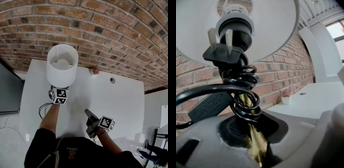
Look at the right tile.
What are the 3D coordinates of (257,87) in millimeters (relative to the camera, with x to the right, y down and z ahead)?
(-13, 18, 248)

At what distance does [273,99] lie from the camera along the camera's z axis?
0.296m

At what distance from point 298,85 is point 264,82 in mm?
422

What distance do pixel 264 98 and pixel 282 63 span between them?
27.7 centimetres

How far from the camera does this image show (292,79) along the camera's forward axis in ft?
1.321

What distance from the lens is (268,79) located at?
0.284m

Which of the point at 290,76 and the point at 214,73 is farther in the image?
the point at 290,76

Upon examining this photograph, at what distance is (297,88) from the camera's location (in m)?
0.444

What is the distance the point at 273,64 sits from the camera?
0.312m

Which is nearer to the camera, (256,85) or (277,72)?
(256,85)

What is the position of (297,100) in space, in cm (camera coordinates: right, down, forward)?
(23.6, 10.2, 28.3)

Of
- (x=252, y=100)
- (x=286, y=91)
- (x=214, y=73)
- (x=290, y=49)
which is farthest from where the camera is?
(x=290, y=49)

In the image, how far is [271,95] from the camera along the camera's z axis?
28.7cm

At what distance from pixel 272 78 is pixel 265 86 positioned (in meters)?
0.067

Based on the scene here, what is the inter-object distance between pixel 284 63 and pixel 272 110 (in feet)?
1.119

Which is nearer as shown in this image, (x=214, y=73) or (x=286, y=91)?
(x=214, y=73)

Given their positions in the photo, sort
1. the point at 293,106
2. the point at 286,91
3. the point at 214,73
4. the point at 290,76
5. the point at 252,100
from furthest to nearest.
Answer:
the point at 290,76
the point at 286,91
the point at 293,106
the point at 214,73
the point at 252,100

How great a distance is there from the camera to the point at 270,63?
298 millimetres

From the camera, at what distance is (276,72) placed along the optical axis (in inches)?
12.45

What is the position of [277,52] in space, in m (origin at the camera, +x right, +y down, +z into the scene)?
(0.128, -0.226, 0.338)

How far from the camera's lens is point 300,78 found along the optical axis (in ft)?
1.641

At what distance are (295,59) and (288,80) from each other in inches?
12.44

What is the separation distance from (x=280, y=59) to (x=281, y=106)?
0.309 meters
